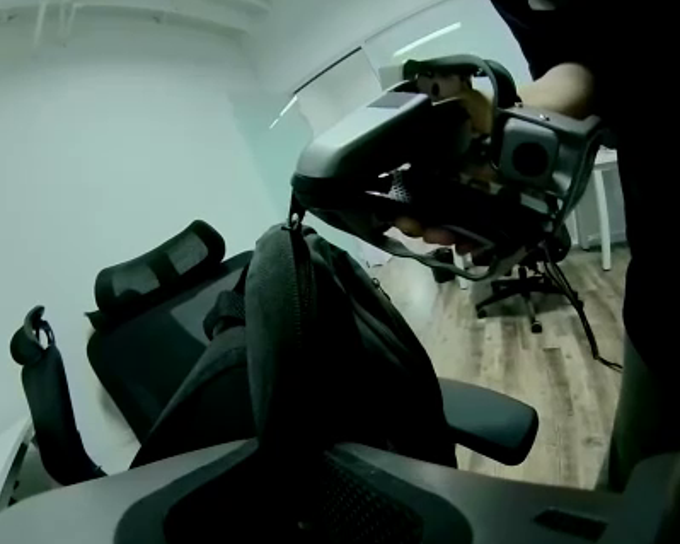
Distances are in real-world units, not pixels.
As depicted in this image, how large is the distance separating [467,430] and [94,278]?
5.897 ft

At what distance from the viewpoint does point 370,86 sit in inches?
107.36

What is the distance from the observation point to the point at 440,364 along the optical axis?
1.40 meters

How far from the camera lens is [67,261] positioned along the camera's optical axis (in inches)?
38.37

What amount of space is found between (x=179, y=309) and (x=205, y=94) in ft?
8.22

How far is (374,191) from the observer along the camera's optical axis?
13.9 cm

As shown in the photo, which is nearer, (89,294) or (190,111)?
(89,294)

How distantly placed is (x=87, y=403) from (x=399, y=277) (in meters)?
3.10

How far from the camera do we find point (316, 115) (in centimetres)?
314.7

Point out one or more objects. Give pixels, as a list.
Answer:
- bag (338,347)

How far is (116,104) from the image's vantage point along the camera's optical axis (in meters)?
1.36

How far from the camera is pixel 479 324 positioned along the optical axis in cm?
158.4

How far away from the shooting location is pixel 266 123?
2627mm

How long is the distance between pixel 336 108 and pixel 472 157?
11.592 ft

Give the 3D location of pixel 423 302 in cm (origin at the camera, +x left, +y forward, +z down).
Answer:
(-72.2, 221.6, 25.1)

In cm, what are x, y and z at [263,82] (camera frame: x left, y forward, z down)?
(82.0, 276.1, -234.5)

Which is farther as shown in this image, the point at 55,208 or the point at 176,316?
the point at 55,208

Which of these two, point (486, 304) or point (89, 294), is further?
point (486, 304)
